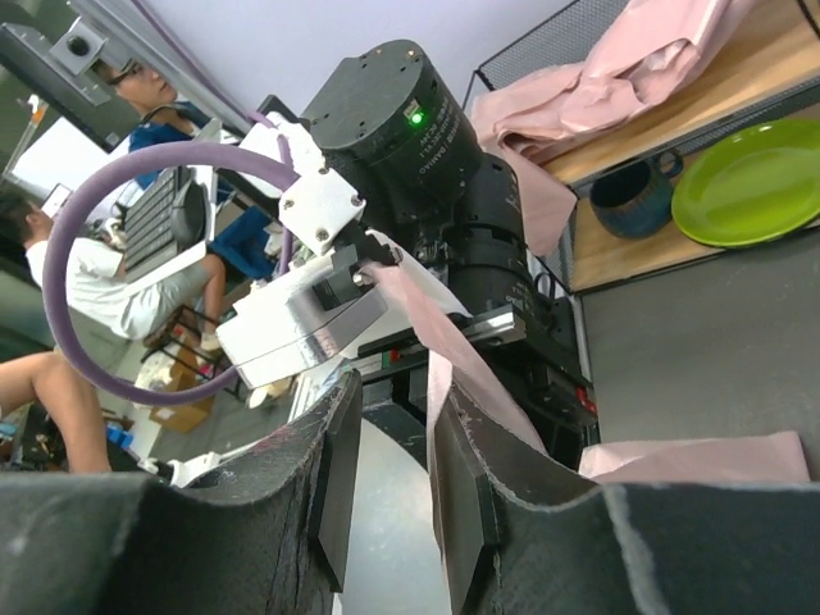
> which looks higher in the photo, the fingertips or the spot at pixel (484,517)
the fingertips
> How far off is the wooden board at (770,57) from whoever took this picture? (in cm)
38.1 centimeters
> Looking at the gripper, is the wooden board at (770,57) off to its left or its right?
right
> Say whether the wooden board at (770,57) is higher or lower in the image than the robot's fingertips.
higher
